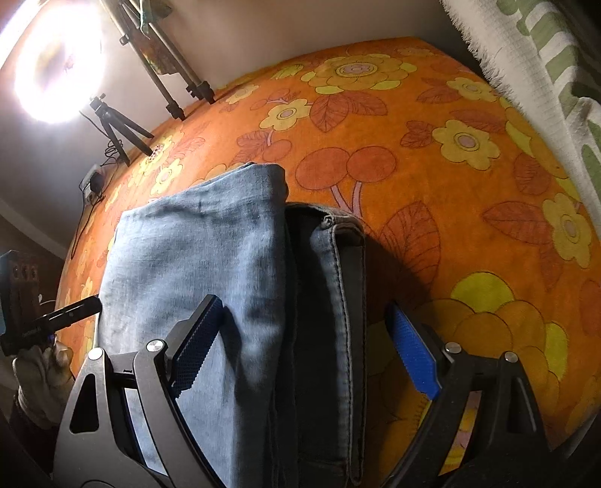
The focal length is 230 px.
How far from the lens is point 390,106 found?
20.0 centimetres

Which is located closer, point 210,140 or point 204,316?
point 204,316

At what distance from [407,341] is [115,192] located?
0.57 m

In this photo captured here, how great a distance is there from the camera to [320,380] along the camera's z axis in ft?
0.29

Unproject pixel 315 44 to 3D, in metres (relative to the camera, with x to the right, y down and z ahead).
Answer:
(0.029, -0.394, 0.354)

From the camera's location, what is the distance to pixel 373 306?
12.2 centimetres

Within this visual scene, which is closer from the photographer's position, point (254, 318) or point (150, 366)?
point (150, 366)

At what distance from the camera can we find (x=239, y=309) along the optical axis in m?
0.09

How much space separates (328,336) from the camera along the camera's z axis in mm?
93

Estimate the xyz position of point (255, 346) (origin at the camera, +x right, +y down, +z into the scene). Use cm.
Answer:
(-1.9, 4.5, 8.5)

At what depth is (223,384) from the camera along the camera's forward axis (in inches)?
3.38

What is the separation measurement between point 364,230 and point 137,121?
0.66m

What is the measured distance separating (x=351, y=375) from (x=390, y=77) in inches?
12.45

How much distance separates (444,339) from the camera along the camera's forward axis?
0.321 ft

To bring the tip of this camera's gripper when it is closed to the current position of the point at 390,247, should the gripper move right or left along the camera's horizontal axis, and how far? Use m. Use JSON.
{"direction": "right", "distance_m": 0.054}

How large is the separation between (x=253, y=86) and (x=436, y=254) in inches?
15.97

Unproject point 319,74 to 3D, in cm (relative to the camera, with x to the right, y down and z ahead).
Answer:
(2.8, -24.4, 28.7)

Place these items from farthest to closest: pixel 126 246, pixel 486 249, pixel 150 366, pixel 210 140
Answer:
pixel 210 140 → pixel 126 246 → pixel 486 249 → pixel 150 366

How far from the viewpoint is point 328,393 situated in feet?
0.28

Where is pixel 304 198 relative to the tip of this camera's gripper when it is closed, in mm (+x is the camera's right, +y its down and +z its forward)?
(1, -65, 47)

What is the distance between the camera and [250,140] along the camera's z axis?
249 mm

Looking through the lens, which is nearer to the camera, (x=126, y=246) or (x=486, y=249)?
(x=486, y=249)

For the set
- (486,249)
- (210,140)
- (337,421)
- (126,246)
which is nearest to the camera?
(337,421)

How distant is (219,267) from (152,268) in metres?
0.07

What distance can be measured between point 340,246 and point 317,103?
214mm

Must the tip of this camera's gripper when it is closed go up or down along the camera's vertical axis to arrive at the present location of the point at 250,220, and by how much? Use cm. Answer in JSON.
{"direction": "up", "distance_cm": 4.4}

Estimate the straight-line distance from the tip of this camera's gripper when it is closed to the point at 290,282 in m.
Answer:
0.03
